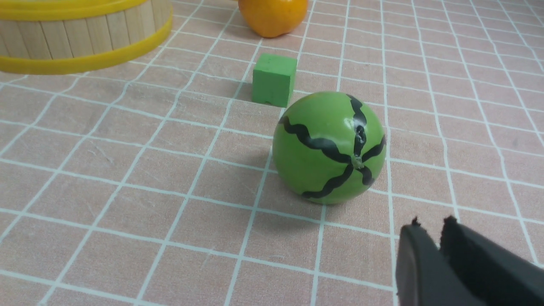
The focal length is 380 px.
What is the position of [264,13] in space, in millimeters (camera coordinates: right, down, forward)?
(-18, -164, 432)

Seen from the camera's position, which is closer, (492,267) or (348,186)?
(492,267)

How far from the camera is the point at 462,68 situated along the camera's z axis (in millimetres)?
450

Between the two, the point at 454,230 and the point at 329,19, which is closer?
the point at 454,230

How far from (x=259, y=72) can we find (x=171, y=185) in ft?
0.426

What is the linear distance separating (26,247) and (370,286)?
0.209 m

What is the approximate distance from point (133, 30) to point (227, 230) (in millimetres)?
244

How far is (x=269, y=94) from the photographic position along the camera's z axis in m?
0.355

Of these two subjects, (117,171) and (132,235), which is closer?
(132,235)

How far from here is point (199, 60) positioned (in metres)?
0.410

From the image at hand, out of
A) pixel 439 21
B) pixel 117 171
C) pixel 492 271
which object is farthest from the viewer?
pixel 439 21

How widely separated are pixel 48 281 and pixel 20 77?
22.8 cm

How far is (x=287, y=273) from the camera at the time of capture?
23.5cm

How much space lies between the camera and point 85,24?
13.75 inches

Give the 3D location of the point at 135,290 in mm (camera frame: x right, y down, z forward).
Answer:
(-82, 74, 220)

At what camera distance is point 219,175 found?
0.952 feet

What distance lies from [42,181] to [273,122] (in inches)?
7.18

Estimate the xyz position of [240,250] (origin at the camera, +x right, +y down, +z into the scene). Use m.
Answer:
(-0.025, 0.057, 0.244)

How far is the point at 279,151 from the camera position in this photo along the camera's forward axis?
252mm

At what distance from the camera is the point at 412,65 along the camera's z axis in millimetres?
445

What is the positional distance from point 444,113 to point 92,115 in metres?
0.323

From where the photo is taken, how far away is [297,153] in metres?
0.236

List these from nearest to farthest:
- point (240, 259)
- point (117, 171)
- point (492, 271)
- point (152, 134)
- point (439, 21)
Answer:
point (492, 271) < point (240, 259) < point (117, 171) < point (152, 134) < point (439, 21)
